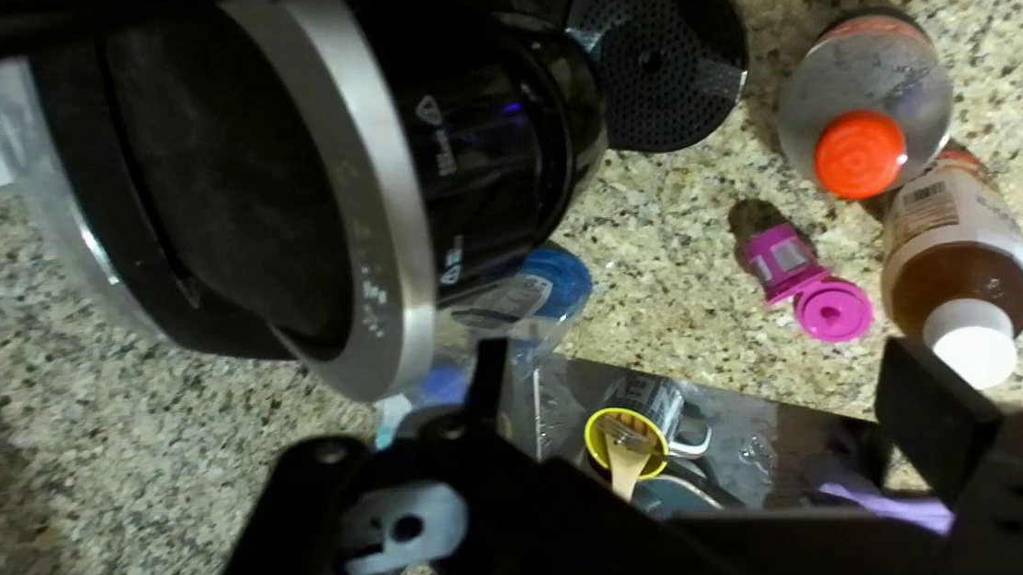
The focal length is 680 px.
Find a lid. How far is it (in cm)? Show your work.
Pixel: (861, 157)
Edges: (822, 133), (897, 175)
Span in pixels = √((897 - 822)² + (175 - 133)²) = 86 px
Real span ≈ 3.0 cm
Distance = focal length · real span / span in pixels = 680 · 3.0 / 86 = 23.7 cm
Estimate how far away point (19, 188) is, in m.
0.304
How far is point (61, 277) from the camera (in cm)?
42.2
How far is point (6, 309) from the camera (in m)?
0.395
